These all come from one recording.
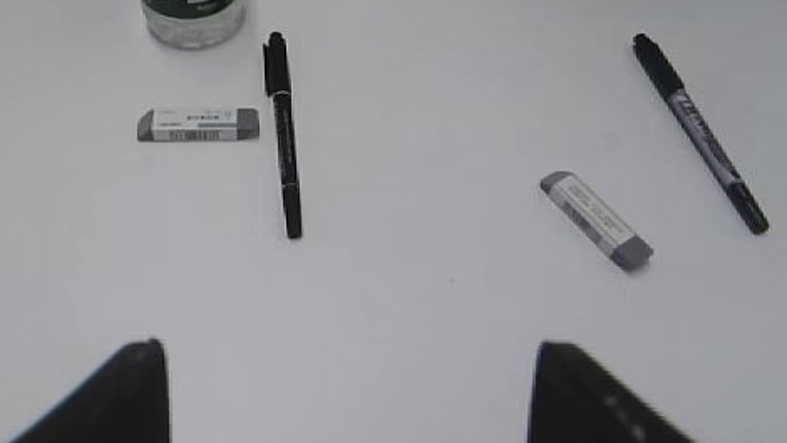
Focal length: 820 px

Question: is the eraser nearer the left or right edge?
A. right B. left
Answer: B

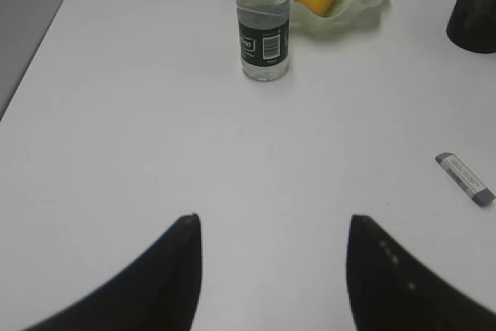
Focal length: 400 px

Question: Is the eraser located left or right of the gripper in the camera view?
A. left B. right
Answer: B

